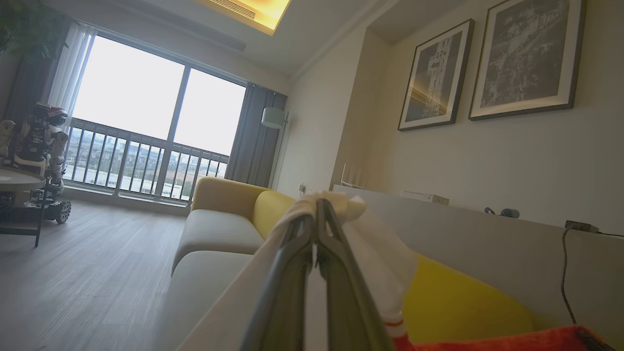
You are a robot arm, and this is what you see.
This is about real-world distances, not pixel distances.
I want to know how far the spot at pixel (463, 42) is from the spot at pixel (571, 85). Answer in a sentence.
From the spot at pixel (463, 42) to the spot at pixel (571, 85) it is 64 centimetres.

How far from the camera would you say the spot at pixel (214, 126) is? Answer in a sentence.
The range from the camera to the spot at pixel (214, 126) is 332 centimetres.

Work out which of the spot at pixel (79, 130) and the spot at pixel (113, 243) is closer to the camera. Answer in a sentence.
Between the spot at pixel (79, 130) and the spot at pixel (113, 243), the one closer to the camera is the spot at pixel (113, 243).

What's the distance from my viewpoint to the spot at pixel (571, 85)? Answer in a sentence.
Seen from the camera, the spot at pixel (571, 85) lies at a depth of 80 centimetres.

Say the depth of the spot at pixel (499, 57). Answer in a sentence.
The camera is separated from the spot at pixel (499, 57) by 108 centimetres.

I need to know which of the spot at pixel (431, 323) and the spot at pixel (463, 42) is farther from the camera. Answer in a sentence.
Of the two, the spot at pixel (431, 323) and the spot at pixel (463, 42), the farther is the spot at pixel (463, 42).

